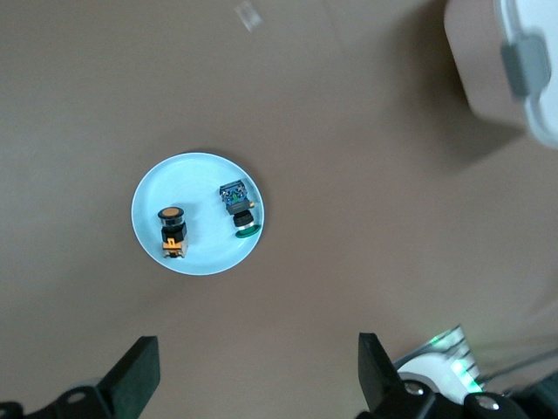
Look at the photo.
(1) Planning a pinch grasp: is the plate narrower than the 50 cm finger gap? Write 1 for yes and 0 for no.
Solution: 1
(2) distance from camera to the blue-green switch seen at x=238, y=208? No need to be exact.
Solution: 47 cm
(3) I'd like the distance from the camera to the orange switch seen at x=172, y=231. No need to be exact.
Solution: 47 cm
